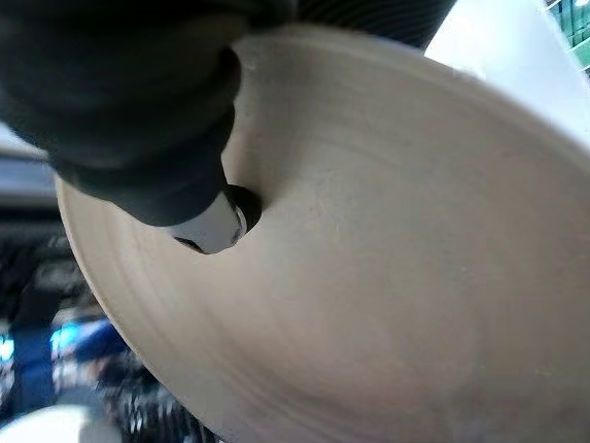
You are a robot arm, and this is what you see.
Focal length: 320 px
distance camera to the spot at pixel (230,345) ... 15.9 centimeters
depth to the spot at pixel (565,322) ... 8.1 centimeters
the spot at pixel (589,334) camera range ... 7.8 centimeters
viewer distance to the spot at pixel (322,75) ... 7.3 centimeters
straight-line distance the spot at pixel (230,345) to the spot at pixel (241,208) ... 8.4 centimeters
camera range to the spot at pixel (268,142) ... 9.8 centimeters
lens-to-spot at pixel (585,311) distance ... 7.7 centimeters
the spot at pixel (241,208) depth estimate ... 11.0 centimeters
